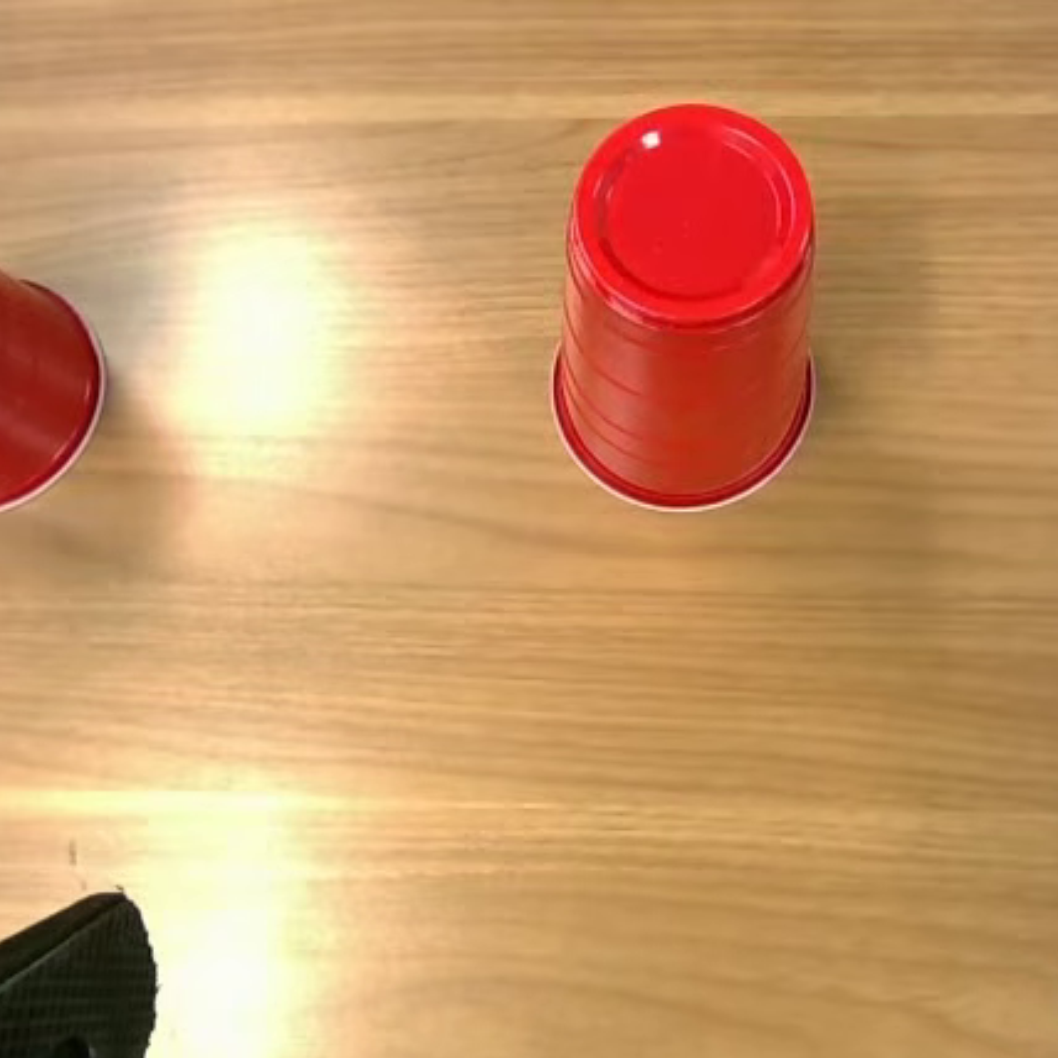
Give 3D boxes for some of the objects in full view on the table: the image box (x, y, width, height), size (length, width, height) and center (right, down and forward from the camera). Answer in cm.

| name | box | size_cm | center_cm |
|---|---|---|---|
| red plastic cup | [554, 106, 262, 403] | [7.7, 7.6, 11.5] | [5.1, -5.5, 29.9] |

